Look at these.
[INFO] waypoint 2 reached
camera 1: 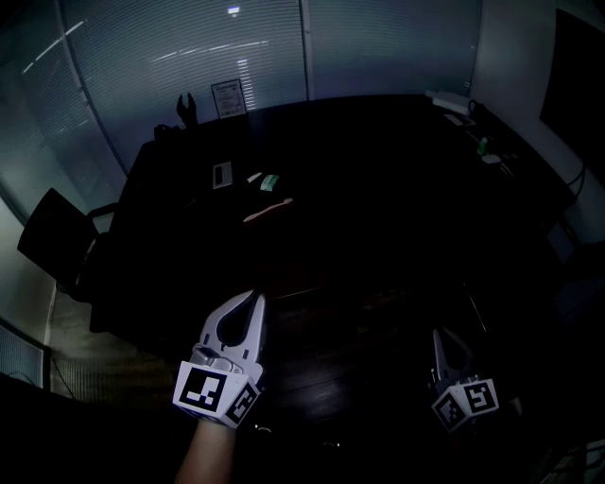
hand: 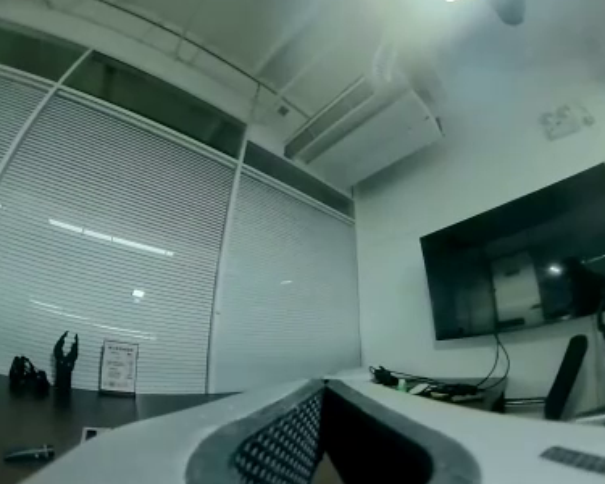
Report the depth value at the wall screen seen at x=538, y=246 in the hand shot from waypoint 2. 98 centimetres
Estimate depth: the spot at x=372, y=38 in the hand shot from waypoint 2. 171 centimetres
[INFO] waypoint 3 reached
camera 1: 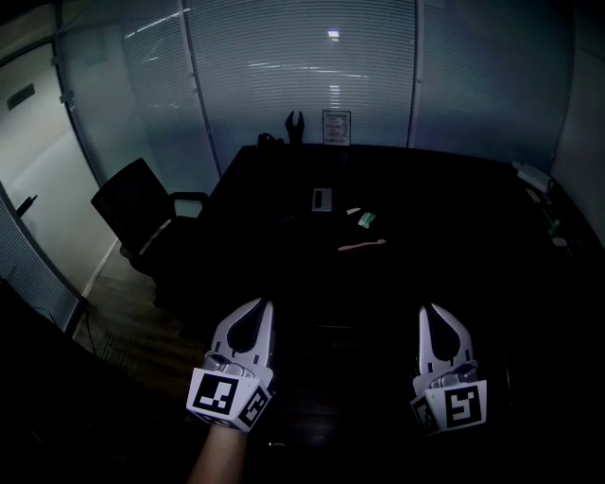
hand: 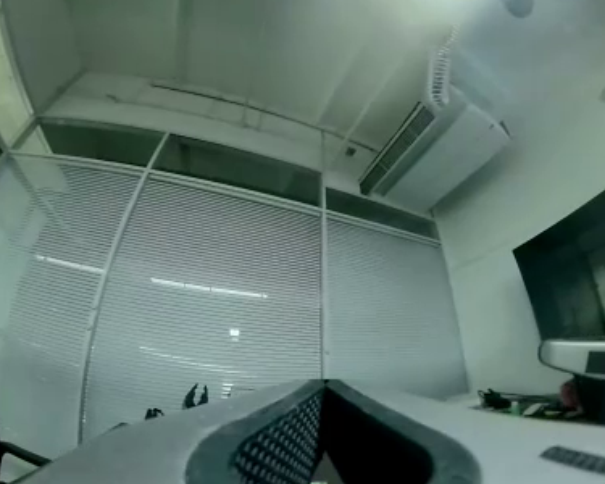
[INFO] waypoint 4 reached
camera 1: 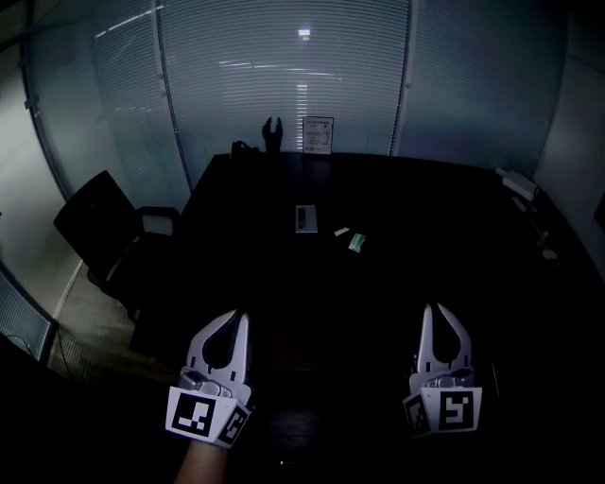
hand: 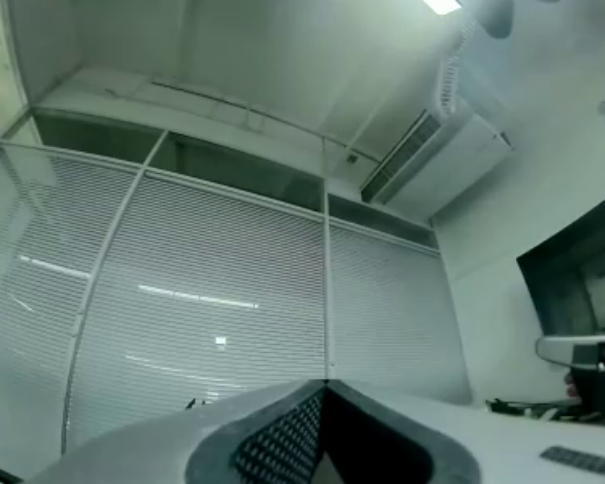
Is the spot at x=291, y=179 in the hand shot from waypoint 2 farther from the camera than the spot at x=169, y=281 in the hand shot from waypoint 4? yep
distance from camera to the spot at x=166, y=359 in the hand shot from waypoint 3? 110 centimetres
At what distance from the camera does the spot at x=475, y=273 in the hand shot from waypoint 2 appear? 126 centimetres
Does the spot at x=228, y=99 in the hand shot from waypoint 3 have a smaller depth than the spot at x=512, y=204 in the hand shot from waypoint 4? nope
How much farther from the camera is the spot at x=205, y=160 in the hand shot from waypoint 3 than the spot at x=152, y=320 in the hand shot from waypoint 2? 69 centimetres
